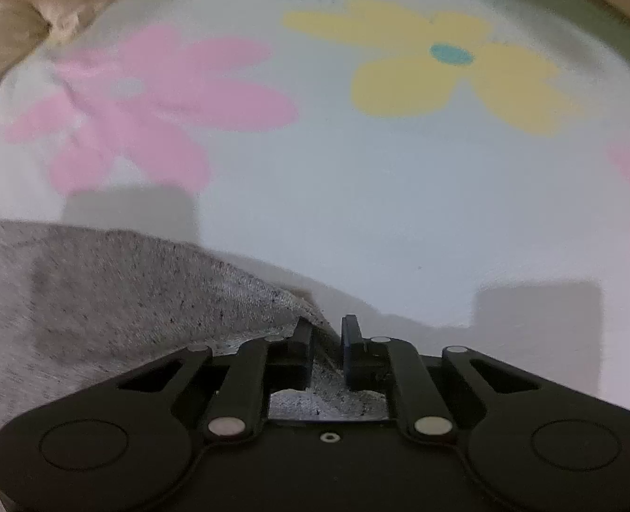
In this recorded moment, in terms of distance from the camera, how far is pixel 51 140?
0.25m

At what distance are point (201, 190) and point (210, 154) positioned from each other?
3.4cm

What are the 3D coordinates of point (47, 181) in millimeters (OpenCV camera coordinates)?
(-221, -60, 227)

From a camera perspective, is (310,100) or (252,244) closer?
(252,244)

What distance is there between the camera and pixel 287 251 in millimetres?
216

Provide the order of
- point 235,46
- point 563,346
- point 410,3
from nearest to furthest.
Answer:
point 563,346 < point 235,46 < point 410,3

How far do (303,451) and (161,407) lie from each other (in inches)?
1.24

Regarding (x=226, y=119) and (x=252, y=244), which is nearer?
(x=252, y=244)

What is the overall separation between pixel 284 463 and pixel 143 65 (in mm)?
376

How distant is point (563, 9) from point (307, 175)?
857mm

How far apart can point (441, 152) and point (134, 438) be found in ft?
0.92

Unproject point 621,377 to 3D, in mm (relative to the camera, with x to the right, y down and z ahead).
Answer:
(227, 92, 178)

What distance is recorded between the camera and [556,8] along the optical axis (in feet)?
1.73

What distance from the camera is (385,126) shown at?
0.28 metres

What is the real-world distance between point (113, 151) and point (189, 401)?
0.25 m

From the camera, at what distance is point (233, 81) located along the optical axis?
287 millimetres

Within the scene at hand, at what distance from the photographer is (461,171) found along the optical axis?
0.26 meters

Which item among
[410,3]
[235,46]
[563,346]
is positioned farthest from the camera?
[410,3]

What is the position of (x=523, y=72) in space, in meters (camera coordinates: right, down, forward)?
(0.260, -0.231, 0.347)

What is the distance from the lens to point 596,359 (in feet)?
0.61

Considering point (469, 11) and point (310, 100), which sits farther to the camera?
point (469, 11)

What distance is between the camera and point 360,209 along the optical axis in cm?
23.6

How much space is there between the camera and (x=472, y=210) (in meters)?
0.24
